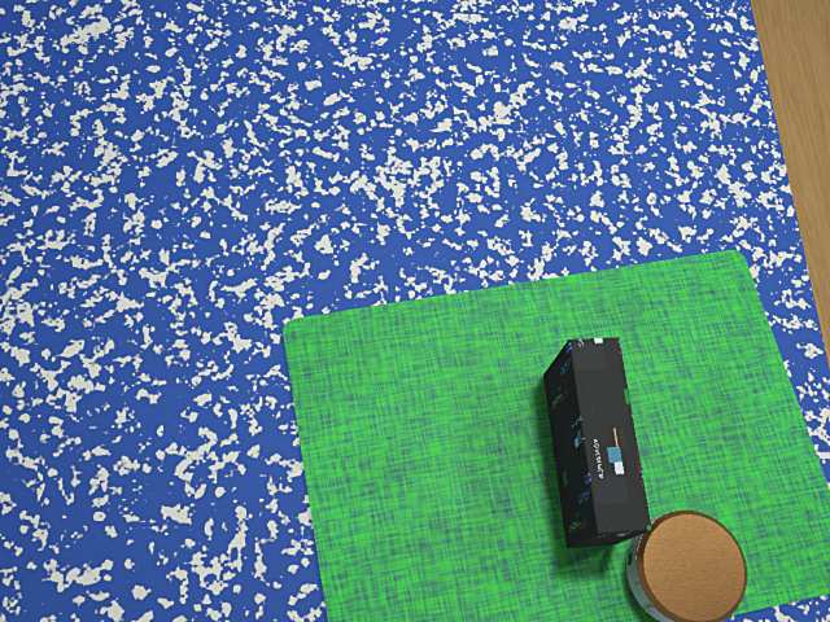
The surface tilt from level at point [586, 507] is 89 deg.
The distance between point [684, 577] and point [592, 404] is 14.9 cm.
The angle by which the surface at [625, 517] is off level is 0 deg.
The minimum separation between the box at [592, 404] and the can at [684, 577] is 1.0 cm.
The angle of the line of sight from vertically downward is 22 deg.
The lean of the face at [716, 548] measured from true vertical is 90 deg.
